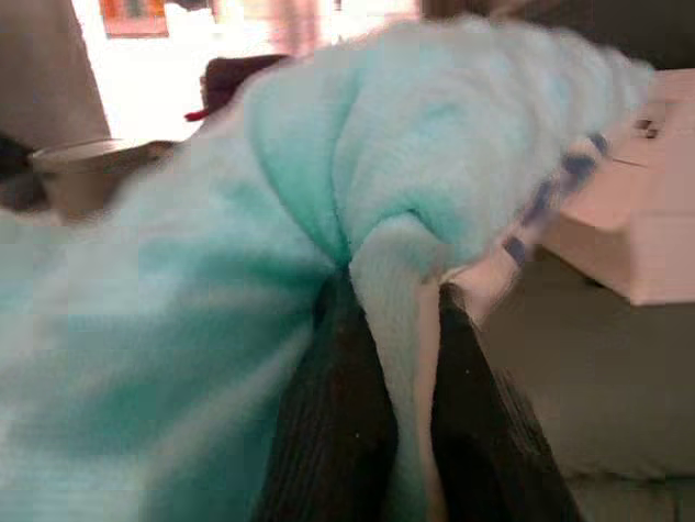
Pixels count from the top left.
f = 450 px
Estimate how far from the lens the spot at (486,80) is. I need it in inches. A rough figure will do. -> Its depth is about 4 in.
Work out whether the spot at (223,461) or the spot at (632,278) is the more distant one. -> The spot at (632,278).
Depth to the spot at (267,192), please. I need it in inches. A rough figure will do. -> 4 in, roughly.
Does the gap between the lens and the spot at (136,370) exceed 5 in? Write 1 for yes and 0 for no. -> 0
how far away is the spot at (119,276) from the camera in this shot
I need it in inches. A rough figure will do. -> I'd say 3 in.
